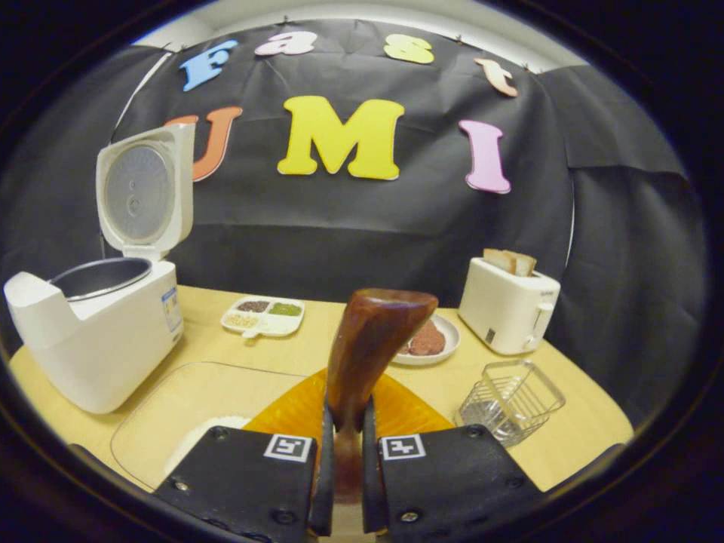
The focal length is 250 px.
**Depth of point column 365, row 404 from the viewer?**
About 0.090 m from the camera.

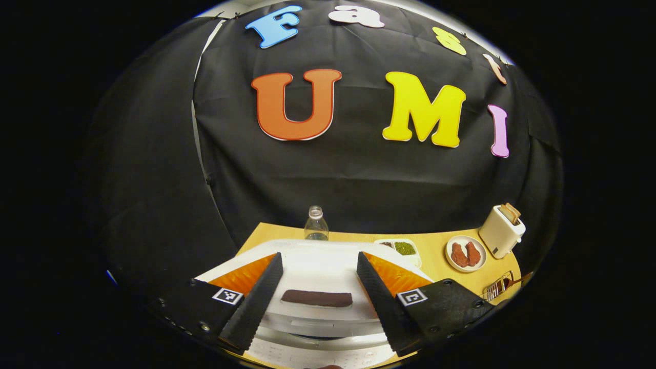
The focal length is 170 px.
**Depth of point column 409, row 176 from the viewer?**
About 0.541 m from the camera.

